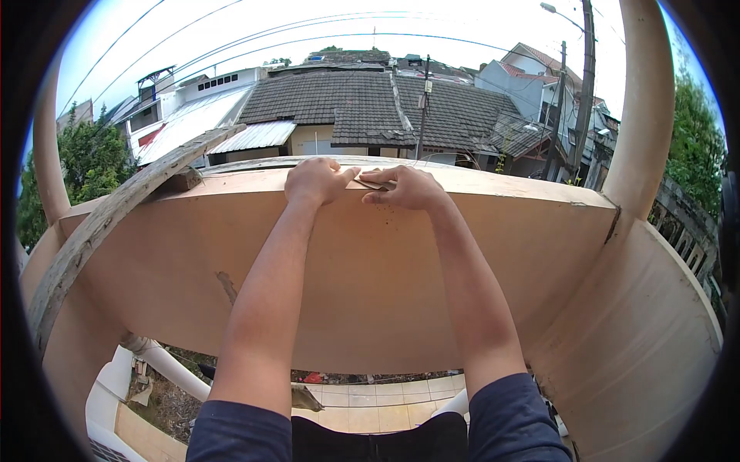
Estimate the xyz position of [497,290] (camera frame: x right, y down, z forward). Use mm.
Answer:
(172, 85, 302)

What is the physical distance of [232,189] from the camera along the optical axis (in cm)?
41.6

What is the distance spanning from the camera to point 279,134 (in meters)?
8.76

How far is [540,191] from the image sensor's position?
50.1 cm

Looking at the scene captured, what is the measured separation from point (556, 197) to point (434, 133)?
367.79 inches

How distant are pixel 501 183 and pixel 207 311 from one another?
88.2cm

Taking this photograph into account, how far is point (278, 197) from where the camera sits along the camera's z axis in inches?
17.24

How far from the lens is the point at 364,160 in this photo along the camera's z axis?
133.4cm

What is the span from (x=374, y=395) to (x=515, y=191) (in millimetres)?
3633

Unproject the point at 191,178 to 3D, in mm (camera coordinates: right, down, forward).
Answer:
(-451, -129, 431)

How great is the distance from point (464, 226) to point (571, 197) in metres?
0.44

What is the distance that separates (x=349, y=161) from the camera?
4.403 ft

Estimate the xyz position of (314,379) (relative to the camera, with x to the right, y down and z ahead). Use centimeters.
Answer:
(-106.6, 248.8, 331.4)

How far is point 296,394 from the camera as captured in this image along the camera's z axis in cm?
121.5

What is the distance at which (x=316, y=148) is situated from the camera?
29.296 feet

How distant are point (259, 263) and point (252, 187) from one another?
217mm

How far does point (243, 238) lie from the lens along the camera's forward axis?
0.49m
